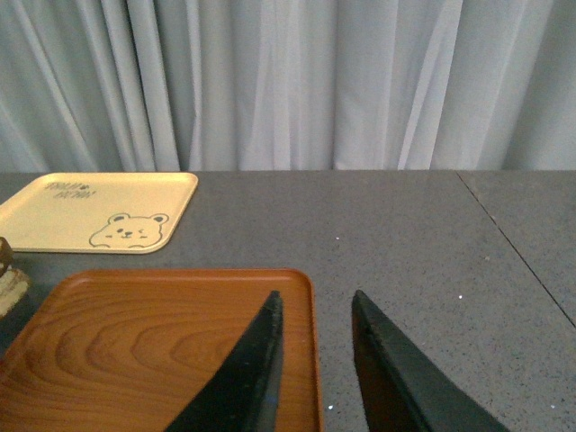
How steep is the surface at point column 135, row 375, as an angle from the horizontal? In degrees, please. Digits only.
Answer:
3
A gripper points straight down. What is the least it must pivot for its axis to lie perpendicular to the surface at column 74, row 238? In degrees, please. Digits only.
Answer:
0
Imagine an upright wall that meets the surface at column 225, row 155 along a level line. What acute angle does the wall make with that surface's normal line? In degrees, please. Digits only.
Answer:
87
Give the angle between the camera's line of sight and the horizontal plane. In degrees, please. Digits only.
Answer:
33
